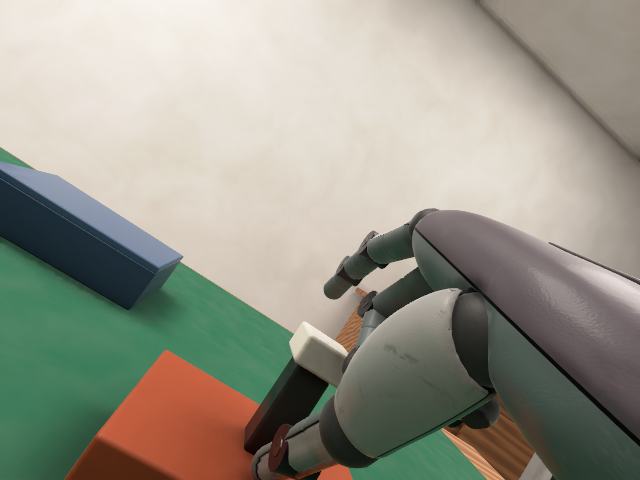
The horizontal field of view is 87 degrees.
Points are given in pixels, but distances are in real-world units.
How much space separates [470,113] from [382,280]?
4.164 ft

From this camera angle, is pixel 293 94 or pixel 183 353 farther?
pixel 293 94

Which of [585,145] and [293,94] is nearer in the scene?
[293,94]

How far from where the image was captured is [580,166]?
8.048ft

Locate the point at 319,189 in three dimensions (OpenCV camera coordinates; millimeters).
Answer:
(-3, -312, 2075)

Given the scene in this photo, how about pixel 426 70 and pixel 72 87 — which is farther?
pixel 426 70

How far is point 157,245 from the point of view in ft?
1.346

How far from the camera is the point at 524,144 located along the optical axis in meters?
2.351

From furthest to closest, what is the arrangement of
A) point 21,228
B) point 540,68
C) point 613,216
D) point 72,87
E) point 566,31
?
point 613,216, point 540,68, point 566,31, point 72,87, point 21,228

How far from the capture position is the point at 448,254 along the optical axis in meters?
0.096

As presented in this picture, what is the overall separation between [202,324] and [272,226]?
1622mm

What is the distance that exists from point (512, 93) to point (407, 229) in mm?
2723

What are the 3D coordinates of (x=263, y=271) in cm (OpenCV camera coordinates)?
(-34.1, 19.0, 202.9)

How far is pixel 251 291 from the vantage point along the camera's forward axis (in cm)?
202.0

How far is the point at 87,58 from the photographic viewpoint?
70.61 inches

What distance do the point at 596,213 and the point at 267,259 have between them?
2442 millimetres

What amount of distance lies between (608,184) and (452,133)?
1.335 metres

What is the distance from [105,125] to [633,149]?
356.0 centimetres

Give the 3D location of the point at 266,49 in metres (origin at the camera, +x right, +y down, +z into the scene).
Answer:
(-0.315, -1.120, 1.975)

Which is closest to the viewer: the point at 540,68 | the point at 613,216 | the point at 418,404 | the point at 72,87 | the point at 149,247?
the point at 418,404

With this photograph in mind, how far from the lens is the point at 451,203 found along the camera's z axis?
2.259m

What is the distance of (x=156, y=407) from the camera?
0.154 metres

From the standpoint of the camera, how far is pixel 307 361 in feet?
0.542
